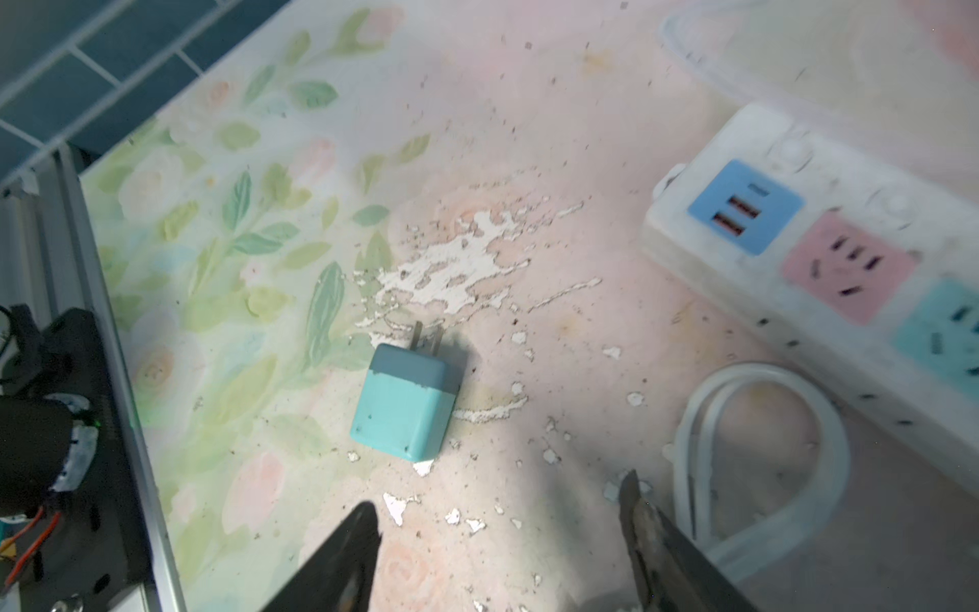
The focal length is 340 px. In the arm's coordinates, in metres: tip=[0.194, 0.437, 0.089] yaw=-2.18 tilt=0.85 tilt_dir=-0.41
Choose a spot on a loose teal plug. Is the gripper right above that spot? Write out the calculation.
Loose teal plug: at (406, 406)
Where the gripper would land: (530, 490)
Error right in the picture ≈ -0.054 m
Error up in the picture ≈ 0.033 m
Picture right, in the arm's axes = (cos(yaw), sin(yaw)) = (cos(-2.18), sin(-2.18)) = (-0.572, -0.820)
Picture up, in the arm's axes = (-sin(yaw), cos(yaw)) = (0.820, -0.572)
Move = error right × picture right + error up × picture up = -0.054 × (-0.572, -0.820) + 0.033 × (0.820, -0.572) = (0.058, 0.025) m
New position = tip + move = (0.194, 0.437) + (0.058, 0.025) = (0.252, 0.462) m
Distance to move = √(0.058² + 0.025²) = 0.063 m
Lined up (within 0.02 m)? 0.063 ≥ 0.02, so no
